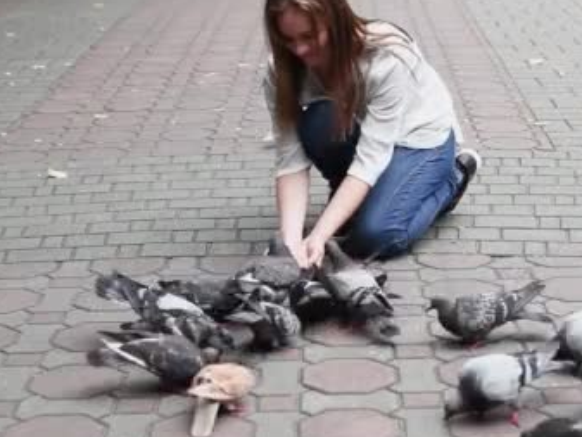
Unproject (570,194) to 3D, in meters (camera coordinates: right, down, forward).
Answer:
(1.52, -0.13, 6.39)

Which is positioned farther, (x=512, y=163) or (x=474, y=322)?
(x=512, y=163)

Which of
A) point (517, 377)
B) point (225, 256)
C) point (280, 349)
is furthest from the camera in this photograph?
point (225, 256)

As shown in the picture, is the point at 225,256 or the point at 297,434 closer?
the point at 297,434

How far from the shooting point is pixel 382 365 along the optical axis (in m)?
4.48

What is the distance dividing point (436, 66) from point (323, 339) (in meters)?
5.41

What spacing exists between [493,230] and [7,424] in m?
2.73

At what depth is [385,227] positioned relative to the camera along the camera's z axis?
17.9 feet

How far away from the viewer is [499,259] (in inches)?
217

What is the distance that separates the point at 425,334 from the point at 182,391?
104cm

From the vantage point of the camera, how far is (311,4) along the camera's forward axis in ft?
15.8

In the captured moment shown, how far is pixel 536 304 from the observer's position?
4969mm

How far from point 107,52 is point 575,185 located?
5.42m

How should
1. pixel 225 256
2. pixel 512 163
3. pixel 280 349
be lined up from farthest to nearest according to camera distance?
pixel 512 163
pixel 225 256
pixel 280 349

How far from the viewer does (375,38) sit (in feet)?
17.5

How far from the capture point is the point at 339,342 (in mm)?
4703

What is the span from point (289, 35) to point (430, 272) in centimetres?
128

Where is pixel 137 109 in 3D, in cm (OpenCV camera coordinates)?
(-111, -79, 861)

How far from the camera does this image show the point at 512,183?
6.62m

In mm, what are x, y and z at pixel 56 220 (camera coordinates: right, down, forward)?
(-1243, 9, 6304)

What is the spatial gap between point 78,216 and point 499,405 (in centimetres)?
310

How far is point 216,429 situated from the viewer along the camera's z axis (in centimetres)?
405
